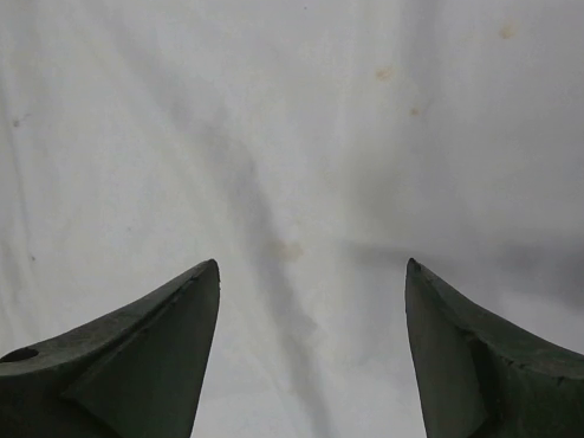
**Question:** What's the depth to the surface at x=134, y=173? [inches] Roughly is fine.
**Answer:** 10 inches

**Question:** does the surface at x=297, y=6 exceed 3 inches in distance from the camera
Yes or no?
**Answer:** yes

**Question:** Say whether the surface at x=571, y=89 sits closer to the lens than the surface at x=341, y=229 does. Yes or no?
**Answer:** yes

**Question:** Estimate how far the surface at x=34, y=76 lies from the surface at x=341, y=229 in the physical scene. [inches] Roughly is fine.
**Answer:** 7 inches

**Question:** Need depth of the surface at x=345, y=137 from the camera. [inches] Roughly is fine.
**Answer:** 8 inches

